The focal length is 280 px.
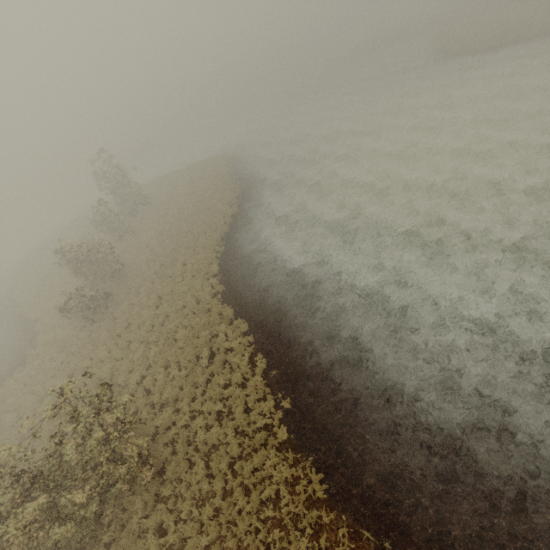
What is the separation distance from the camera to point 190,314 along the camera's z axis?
58.2ft

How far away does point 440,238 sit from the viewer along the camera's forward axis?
51.3ft

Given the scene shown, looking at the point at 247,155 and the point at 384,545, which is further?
the point at 247,155

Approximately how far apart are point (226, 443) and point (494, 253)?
15.5 m

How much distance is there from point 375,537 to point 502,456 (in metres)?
4.54

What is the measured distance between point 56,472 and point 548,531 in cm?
1458

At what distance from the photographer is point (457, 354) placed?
35.9 ft

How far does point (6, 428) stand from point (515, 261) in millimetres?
28965

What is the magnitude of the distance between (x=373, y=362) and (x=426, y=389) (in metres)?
2.15

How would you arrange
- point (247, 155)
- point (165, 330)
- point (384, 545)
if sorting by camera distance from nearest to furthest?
point (384, 545)
point (165, 330)
point (247, 155)

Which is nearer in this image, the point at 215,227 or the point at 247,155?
the point at 215,227

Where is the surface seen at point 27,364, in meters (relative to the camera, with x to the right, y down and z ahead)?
(-18.10, 6.58, 20.14)

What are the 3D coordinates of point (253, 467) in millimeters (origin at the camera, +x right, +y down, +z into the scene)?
(-795, 6999, 9977)

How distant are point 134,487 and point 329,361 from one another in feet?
31.1

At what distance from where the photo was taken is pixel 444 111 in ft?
88.9

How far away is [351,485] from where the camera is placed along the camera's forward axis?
9.12m

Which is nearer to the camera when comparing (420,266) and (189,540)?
(189,540)

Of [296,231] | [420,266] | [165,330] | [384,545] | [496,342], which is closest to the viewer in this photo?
[384,545]

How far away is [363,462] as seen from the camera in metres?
9.45

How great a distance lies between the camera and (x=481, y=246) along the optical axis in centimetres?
1431

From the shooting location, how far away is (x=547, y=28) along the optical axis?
3069 centimetres
